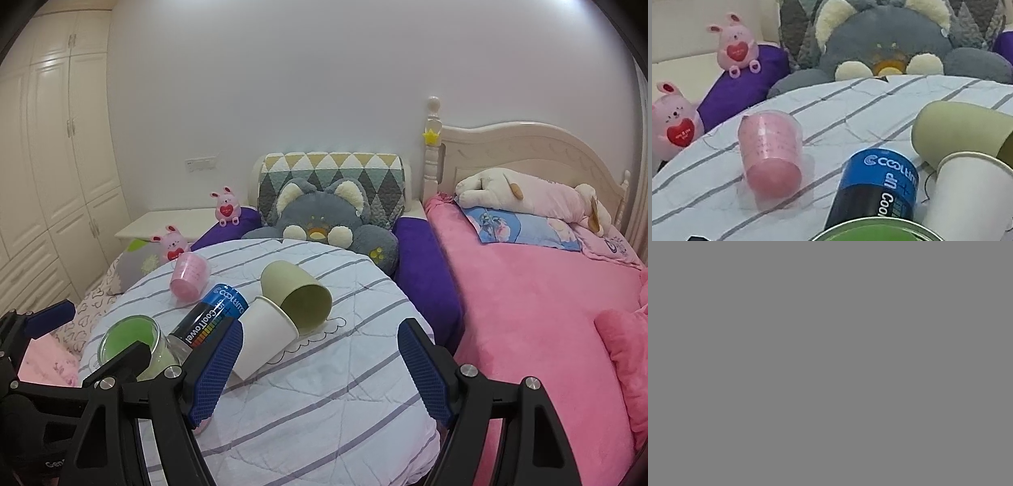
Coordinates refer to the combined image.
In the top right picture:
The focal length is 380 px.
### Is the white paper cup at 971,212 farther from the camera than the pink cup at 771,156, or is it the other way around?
The pink cup.

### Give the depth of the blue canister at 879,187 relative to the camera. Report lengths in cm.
27.6cm.

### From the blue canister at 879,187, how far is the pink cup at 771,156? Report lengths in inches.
4.7in.

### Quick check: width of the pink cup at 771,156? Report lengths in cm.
6.0cm.

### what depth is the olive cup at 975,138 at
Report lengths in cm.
30.1cm.

